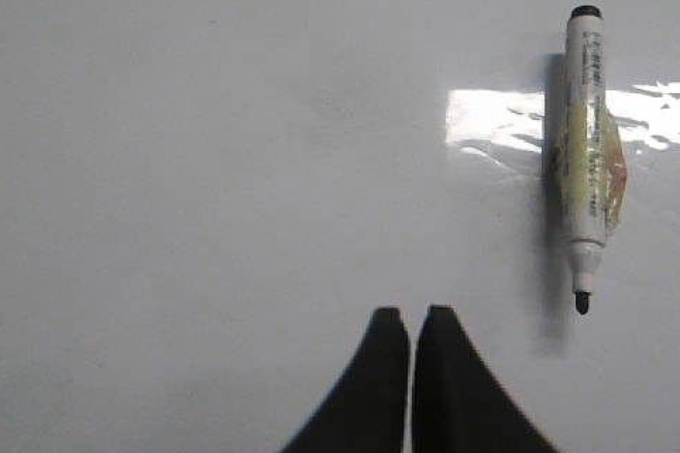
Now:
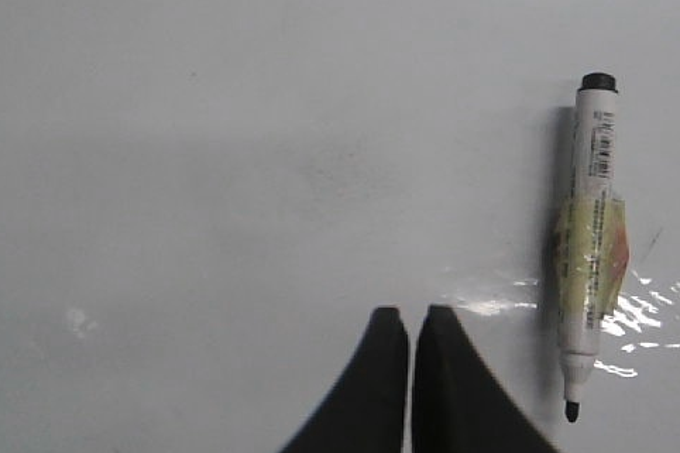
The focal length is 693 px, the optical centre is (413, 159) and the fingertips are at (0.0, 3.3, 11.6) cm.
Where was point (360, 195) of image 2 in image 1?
[367, 122]
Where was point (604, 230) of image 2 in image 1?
[601, 130]
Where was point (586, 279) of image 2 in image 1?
[587, 172]
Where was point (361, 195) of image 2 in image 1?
[369, 122]
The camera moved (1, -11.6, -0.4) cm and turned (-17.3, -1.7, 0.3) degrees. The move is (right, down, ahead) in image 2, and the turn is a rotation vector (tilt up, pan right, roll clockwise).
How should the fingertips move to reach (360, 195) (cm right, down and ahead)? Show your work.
Match in image 1: (367, 122)
Lens distortion: small
Without the rotation = (367, 122) rotated by (17.3, 1.7, -0.3) degrees = (385, -98)
Shift in y = -98 - 195 = -293 px
Pixels from centre = -98 - 159 = -257 px
Depth = (focal length * move down - pixels from centre * move ahead) / shift = (693 * (-11.6) - (-257) * (-0.4)) / (-293) = (-8038.8 - 102.8) / (-293) = -8141.6 / (-293) = 27.8 cm
Right of the camera = (x - centre x) * depth / focal length = (360 - 413) * 27.8 / 693 = -2.1 cm
Down from the camera = (y - centre y) * depth / focal length = (195 - 159) * 27.8 / 693 = 1.4 cm
From the fingertips = (right, down, depth) - fingertips = (-2.1, 1.4, 27.8) - (0.0, 3.3, 11.6) = (-2.1, -1.9, 16.2) cm
Between the fingers? no
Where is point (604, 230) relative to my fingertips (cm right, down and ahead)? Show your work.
Match in image 1: (601, 130)
Lens distortion: small
Without the rotation = (601, 130) rotated by (17.3, 1.7, -0.3) degrees = (635, -92)
Shift in y = -92 - 230 = -322 px
Pixels from centre = -92 - 159 = -251 px
Depth = (focal length * move down - pixels from centre * move ahead) / shift = (693 * (-11.6) - (-251) * (-0.4)) / (-322) = (-8038.8 - 100.4) / (-322) = -8139.2 / (-322) = 25.3 cm
Right of the camera = (x - centre x) * depth / focal length = (604 - 413) * 25.3 / 693 = 7.0 cm
Down from the camera = (y - centre y) * depth / focal length = (230 - 159) * 25.3 / 693 = 2.6 cm
From the fingertips = (right, down, depth) - fingertips = (7.0, 2.6, 25.3) - (0.0, 3.3, 11.6) = (7.0, -0.7, 13.7) cm
Between the fingers? no
